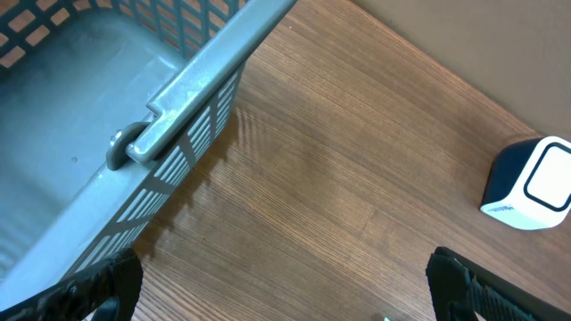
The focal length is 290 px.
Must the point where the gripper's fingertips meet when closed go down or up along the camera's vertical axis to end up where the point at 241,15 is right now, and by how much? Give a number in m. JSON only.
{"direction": "up", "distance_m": 0.099}

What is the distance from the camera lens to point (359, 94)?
0.453 m

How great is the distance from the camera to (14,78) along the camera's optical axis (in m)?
0.338

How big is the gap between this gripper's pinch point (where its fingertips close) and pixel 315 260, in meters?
0.313

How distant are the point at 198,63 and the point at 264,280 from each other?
319 millimetres

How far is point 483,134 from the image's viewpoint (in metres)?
0.480

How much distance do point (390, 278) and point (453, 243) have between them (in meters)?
0.116

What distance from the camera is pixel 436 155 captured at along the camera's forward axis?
0.456 metres

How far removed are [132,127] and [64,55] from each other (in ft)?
1.144

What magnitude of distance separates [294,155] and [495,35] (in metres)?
0.334

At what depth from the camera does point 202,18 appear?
0.912 ft

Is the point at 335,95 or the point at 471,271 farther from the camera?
the point at 335,95

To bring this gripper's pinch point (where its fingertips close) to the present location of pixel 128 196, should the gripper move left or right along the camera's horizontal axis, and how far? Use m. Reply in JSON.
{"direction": "left", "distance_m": 0.063}

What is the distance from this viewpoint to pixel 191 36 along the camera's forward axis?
31.9cm

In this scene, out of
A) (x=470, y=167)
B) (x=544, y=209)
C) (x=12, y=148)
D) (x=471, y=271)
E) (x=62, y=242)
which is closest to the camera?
(x=471, y=271)

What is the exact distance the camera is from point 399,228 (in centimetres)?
42.0

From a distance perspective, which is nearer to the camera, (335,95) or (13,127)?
(13,127)

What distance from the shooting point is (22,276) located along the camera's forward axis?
10.4cm

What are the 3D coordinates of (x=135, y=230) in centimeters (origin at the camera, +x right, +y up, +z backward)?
(-14.8, -6.8, -28.3)

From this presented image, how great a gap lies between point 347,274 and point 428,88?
12.83 inches

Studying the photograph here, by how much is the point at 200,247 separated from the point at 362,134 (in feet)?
0.920

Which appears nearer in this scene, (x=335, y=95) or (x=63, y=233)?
(x=63, y=233)

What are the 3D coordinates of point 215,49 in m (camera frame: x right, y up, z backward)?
(-0.030, 0.047, -0.122)

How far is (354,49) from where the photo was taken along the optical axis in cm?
46.8

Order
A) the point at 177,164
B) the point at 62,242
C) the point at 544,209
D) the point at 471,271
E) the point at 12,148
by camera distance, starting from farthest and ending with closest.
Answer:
the point at 544,209 → the point at 12,148 → the point at 177,164 → the point at 62,242 → the point at 471,271

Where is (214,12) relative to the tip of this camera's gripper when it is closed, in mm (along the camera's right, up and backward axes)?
(-63, 168, -165)

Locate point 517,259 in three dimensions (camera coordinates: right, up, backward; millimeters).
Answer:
(361, -153, -445)
